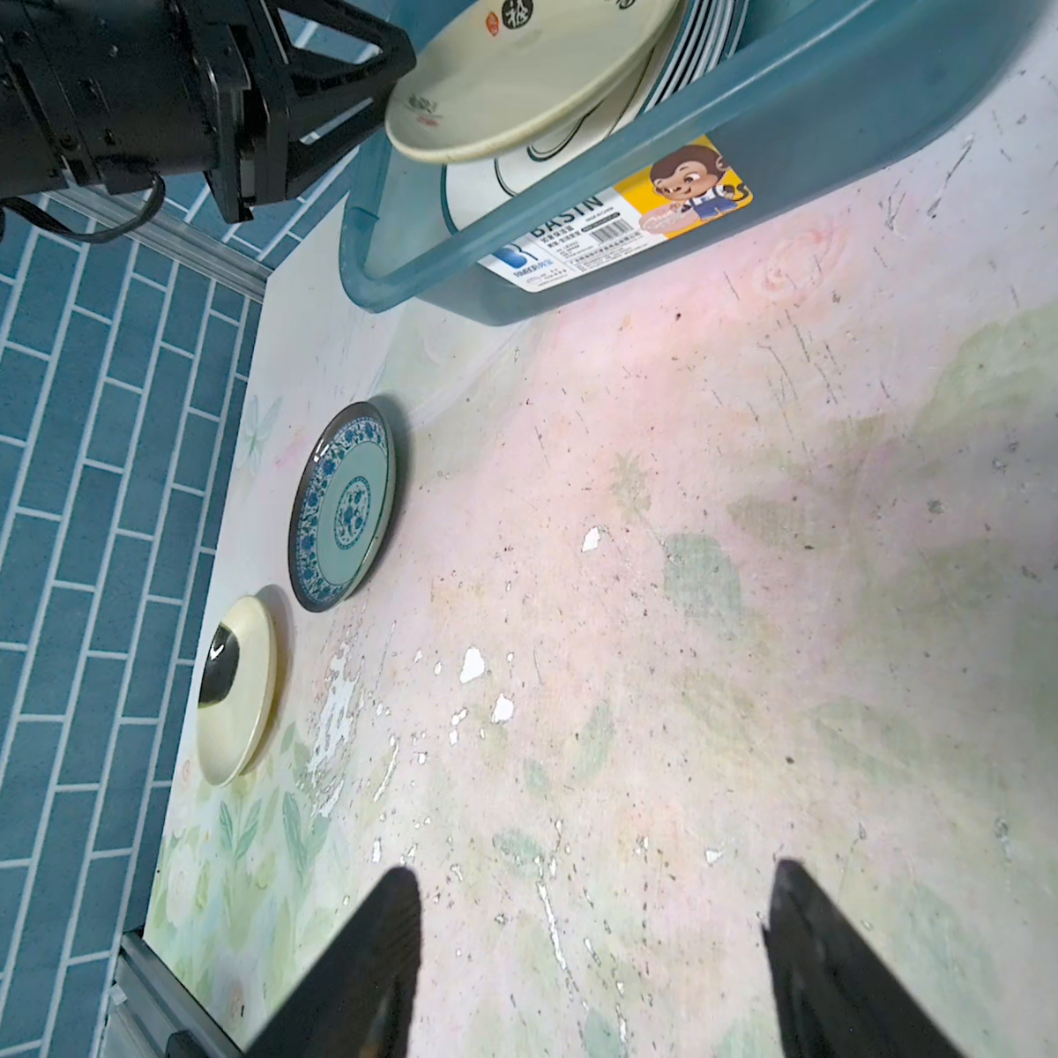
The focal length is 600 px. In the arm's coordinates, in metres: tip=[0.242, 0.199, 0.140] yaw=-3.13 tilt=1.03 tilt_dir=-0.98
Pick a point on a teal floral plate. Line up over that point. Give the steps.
Teal floral plate: at (342, 509)
Spot straight below the gripper: (863, 830)
Offset right in the image: about -0.359 m
Offset up in the image: about 0.195 m
Image right, in the arm's axes = (cos(yaw), sin(yaw)) = (cos(-3.13), sin(-3.13)) = (-1.000, -0.012)
Image up, in the arm's axes = (-sin(yaw), cos(yaw)) = (0.012, -1.000)
Move = offset right * image right + offset up * image up = -0.359 * (-1.000, -0.012) + 0.195 * (0.012, -1.000) = (0.361, -0.191) m
Target = tip + move = (0.242, 0.199) + (0.361, -0.191) = (0.603, 0.008) m
Length of the move = sqrt(0.361^2 + (-0.191)^2) = 0.408 m
Lined up to begin with (within 0.02 m)? 0.408 >= 0.02, so no
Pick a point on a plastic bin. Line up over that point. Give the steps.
Plastic bin: at (794, 85)
Spot straight below the gripper: (863, 830)
Offset right in the image: about 0.035 m (measured in the arm's xy plane; from this camera angle, the point appears left of the landing spot)
Offset up in the image: about 0.188 m
Image right, in the arm's axes = (cos(yaw), sin(yaw)) = (cos(-3.13), sin(-3.13)) = (-1.000, -0.012)
Image up, in the arm's axes = (-sin(yaw), cos(yaw)) = (0.012, -1.000)
Move = offset right * image right + offset up * image up = 0.035 * (-1.000, -0.012) + 0.188 * (0.012, -1.000) = (-0.033, -0.188) m
Target = tip + move = (0.242, 0.199) + (-0.033, -0.188) = (0.209, 0.011) m
Length of the move = sqrt((-0.033)^2 + (-0.188)^2) = 0.191 m
Lined up to begin with (within 0.02 m)? 0.191 >= 0.02, so no
